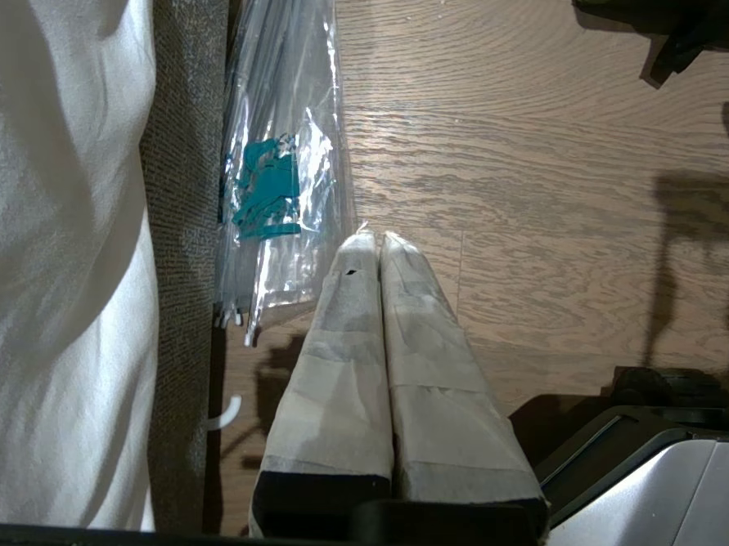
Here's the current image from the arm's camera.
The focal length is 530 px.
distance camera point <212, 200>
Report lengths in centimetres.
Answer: Around 44.2 centimetres
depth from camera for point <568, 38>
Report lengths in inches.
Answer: Around 23.7 inches
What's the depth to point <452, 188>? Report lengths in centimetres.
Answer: Around 60.3 centimetres
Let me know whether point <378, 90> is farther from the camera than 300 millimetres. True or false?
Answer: True
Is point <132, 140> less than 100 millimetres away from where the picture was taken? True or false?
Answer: False
